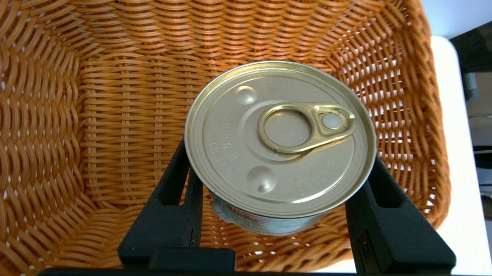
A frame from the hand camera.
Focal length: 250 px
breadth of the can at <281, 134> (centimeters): 7
